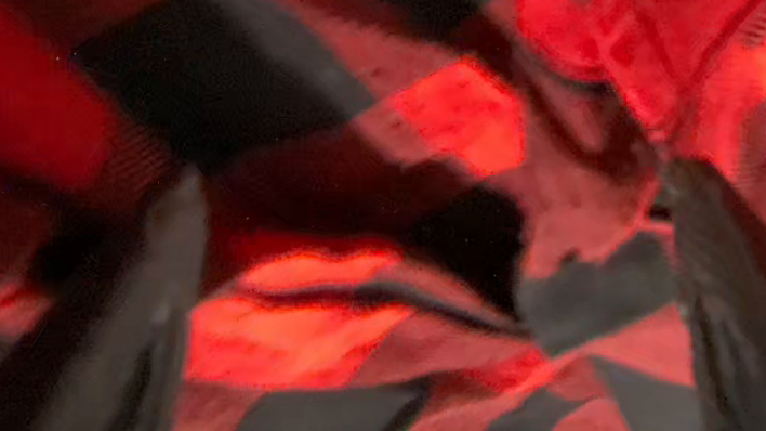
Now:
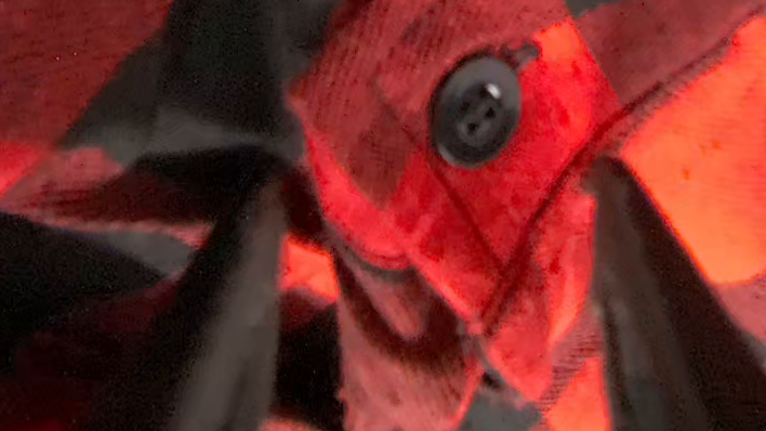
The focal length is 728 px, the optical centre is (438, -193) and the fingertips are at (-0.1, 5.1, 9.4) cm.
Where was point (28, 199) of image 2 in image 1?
out of view
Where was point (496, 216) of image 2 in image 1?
[677, 40]
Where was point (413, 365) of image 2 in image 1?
[595, 172]
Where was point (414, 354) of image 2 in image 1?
[596, 164]
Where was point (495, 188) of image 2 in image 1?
[677, 16]
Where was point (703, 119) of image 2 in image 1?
out of view
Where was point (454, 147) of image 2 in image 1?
out of view
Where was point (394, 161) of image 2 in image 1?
out of view
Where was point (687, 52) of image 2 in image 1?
out of view
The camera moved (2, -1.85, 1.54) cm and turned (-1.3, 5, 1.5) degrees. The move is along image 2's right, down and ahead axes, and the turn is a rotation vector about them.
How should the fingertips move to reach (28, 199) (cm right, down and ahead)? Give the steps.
Same point in image 1: out of view, so can't triangulate
Depth ≈ 7.6 cm
Right of the camera ≈ -4.3 cm
Down from the camera ≈ 3.9 cm
Offset = (right, down, depth) − fingertips = (-4.3, 3.9, 7.6) − (-0.1, 5.1, 9.4) = (-4.2, -1.2, -1.8) cm
Would the fingertips close on that exact spot? no
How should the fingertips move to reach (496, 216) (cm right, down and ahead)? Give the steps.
Same point in image 1: (677, 40)
Lens distortion: small
Corrected for the turn = (677, 40) rotated by (1.3, -5, -1.5) degrees = (613, 11)
Disparity in y = 11 − 216 = -205 px
Pixels from centre = 11 − (-193) = 204 px
Depth = (focal length × move down − pixels from centre × move ahead) / disparity = (728 × (-1.85) − 204 × 1.54) / (-205) = (-1346.8 − 314.16) / (-205) = -1660.96 / (-205) = 8.1 cm
Right of the camera ≈ 0.6 cm
Down from the camera ≈ 4.3 cm
Offset = (right, down, depth) − fingertips = (0.6, 4.3, 8.1) − (-0.1, 5.1, 9.4) = (0.7, -0.8, -1.3) cm
Would the fingertips close on that exact spot? maybe
